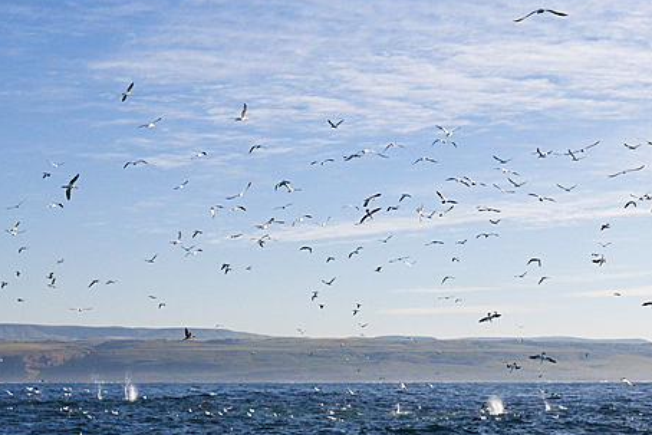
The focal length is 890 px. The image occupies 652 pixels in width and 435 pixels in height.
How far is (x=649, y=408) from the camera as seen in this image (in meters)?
76.7

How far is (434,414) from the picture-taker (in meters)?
71.8

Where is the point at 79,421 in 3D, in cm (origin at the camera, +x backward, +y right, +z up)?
(-6238, -1588, -1335)

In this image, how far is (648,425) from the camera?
53751mm

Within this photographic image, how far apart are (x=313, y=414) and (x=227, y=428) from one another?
1711 centimetres

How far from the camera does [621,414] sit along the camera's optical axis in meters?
67.1

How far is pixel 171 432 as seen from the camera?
169 ft

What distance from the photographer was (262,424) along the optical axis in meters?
58.8

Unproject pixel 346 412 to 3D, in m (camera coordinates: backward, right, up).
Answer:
(-72.92, 1.93, -15.63)

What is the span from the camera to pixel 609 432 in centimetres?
4855

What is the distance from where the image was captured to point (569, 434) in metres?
48.9

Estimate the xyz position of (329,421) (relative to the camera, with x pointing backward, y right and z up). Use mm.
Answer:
(-61440, 475, -13697)

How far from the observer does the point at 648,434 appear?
47085 millimetres
